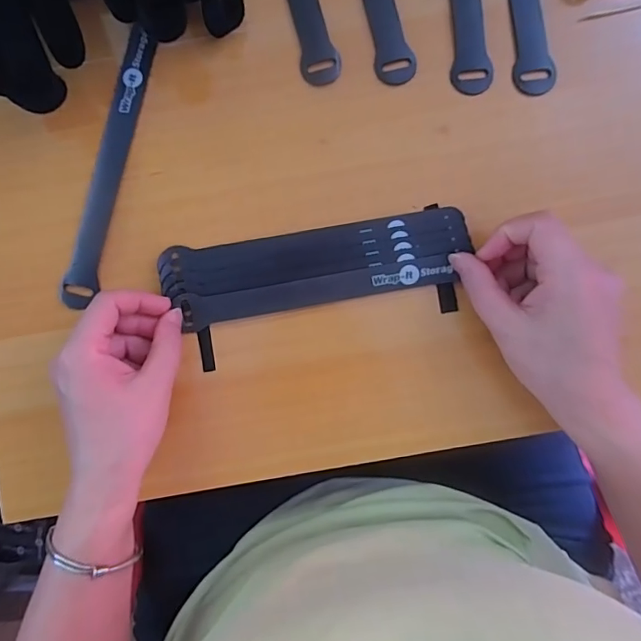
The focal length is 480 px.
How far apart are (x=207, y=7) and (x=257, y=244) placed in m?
0.155

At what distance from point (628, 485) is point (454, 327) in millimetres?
124

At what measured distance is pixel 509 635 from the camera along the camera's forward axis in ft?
0.623

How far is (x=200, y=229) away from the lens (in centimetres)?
31.5

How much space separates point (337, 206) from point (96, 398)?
190mm

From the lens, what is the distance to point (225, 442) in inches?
12.80

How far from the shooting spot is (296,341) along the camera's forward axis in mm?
330

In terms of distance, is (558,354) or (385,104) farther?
(385,104)

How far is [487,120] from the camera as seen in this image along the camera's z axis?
331 millimetres

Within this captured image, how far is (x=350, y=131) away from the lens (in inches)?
12.61

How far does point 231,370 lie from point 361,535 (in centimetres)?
12.8

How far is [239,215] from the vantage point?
1.045 feet

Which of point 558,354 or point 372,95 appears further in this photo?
point 372,95

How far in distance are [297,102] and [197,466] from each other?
0.826ft

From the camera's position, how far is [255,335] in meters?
0.326

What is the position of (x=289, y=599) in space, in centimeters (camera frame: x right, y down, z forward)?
(-1.6, 12.3, 22.7)

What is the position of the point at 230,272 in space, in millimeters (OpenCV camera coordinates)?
(-61, -33, 316)

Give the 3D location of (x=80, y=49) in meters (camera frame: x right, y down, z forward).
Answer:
(-0.152, -0.172, 0.277)

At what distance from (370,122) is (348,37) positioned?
0.200ft

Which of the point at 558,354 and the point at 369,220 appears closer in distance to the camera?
the point at 558,354

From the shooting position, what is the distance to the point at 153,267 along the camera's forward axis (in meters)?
0.309
